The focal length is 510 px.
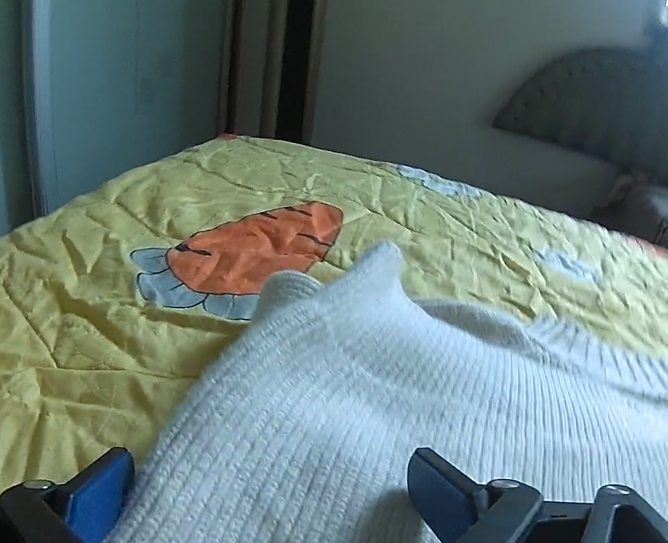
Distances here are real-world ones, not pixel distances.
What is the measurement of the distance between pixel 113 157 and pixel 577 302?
0.856 m

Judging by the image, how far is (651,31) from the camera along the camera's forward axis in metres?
1.090

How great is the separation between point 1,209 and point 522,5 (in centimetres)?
125.8

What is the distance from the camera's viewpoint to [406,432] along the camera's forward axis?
7.06 inches

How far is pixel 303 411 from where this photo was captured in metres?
0.167

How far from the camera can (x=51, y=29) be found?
0.656 meters

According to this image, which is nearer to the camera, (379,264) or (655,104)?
(379,264)

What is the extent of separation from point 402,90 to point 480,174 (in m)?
0.301

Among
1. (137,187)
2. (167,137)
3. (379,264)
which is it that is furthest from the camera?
(167,137)

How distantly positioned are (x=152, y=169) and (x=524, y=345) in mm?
381

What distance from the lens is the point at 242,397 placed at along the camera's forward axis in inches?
6.31

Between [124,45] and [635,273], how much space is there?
909mm

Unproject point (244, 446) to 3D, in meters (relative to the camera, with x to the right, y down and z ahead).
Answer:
(-0.026, 0.052, 0.147)

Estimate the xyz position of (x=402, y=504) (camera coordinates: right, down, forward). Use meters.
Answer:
(0.022, 0.069, 0.142)

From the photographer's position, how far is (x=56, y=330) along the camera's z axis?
0.777 ft

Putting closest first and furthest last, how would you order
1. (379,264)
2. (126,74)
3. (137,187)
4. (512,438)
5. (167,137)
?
(512,438)
(379,264)
(137,187)
(126,74)
(167,137)

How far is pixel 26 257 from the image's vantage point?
29.1 cm

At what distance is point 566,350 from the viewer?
291 millimetres

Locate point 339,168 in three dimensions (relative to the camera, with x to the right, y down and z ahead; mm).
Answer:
(7, -117, 580)

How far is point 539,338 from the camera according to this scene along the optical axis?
0.298 meters

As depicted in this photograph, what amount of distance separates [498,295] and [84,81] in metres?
0.767

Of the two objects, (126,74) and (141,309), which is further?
(126,74)

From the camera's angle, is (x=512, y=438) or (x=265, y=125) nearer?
(x=512, y=438)
